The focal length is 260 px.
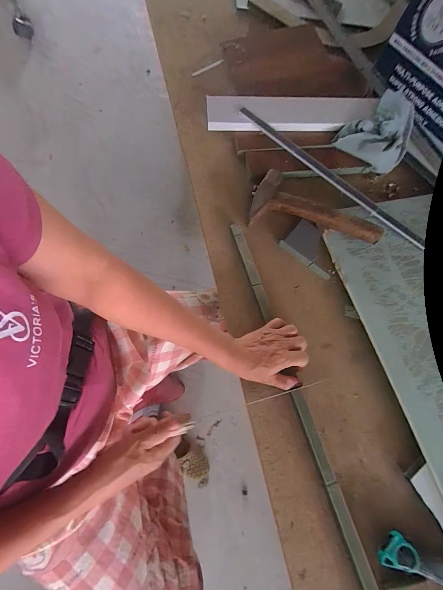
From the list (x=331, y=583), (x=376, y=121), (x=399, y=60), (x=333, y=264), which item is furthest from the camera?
(x=399, y=60)

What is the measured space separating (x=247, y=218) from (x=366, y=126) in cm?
33.3

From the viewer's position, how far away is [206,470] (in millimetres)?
813

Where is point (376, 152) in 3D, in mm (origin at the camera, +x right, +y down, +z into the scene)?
(320, -294, 529)

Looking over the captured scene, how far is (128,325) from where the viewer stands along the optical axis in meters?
0.327

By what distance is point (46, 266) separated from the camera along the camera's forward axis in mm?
234

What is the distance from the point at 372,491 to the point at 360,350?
0.196m

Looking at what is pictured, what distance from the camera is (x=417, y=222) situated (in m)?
0.523

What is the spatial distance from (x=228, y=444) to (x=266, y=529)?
10.68 inches

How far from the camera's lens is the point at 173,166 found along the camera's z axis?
45.46 inches

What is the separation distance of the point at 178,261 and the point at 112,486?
89.6 centimetres

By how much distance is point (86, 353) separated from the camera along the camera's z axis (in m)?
0.327

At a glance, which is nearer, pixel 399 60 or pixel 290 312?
pixel 290 312

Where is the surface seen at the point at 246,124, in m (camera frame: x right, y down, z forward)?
(0.053, -0.357, 0.538)

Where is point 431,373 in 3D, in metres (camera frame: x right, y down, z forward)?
(0.331, 0.124, 0.406)

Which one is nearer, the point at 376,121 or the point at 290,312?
the point at 290,312

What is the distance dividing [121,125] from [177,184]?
0.573 metres

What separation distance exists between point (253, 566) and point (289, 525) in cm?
68.5

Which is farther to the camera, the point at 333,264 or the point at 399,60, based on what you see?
the point at 399,60

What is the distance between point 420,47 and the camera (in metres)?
0.588

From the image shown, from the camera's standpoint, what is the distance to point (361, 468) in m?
0.372

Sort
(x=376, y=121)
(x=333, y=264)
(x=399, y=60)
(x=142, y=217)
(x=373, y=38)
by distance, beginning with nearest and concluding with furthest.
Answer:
(x=333, y=264)
(x=376, y=121)
(x=399, y=60)
(x=373, y=38)
(x=142, y=217)

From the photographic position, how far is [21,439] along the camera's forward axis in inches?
7.86
